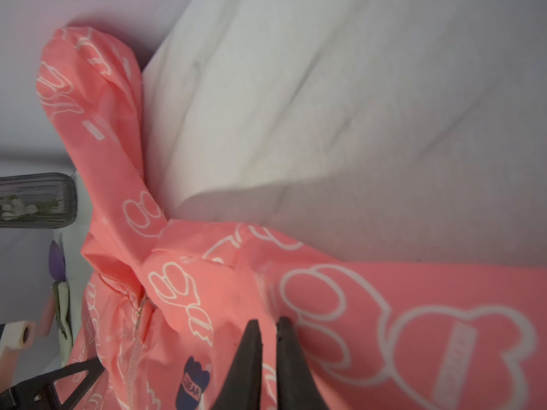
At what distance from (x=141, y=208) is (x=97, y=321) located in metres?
0.177

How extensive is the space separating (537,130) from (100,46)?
308mm

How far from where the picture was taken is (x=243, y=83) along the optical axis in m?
0.153

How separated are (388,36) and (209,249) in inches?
5.36

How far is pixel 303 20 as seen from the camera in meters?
0.125

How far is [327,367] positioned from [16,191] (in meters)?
0.549

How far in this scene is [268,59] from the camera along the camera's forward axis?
5.53 inches

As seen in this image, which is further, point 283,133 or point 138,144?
point 138,144

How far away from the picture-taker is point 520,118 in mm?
79

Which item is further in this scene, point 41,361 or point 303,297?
point 41,361

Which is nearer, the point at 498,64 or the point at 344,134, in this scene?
the point at 498,64

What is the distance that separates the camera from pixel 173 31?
0.677 ft

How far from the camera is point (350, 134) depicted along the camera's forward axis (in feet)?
0.370

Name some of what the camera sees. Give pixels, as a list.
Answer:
- dark bear logo (195, 385)

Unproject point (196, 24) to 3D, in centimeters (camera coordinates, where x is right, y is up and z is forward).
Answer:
(-6.3, 13.7, 18.4)

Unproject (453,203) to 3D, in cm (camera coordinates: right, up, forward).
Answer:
(6.9, 0.0, 9.1)

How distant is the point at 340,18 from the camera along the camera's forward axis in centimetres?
11.4

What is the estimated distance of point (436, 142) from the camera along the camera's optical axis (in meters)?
0.093
